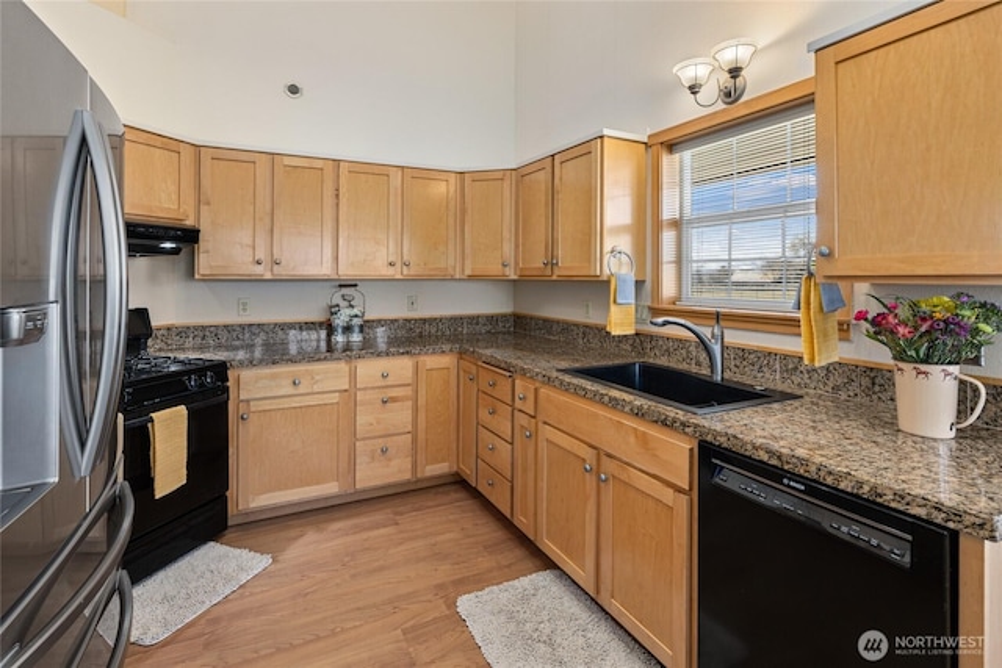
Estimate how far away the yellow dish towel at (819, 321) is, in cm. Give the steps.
Edge pixels: (813, 276), (821, 367)
True span ≈ 28.5 cm
Span in pixels = √((821 - 813)² + (367 - 276)²) = 91 px
Focal length ≈ 510 px
Distance = focal length · true span / span in pixels = 510 · 28.5 / 91 = 159.7 cm
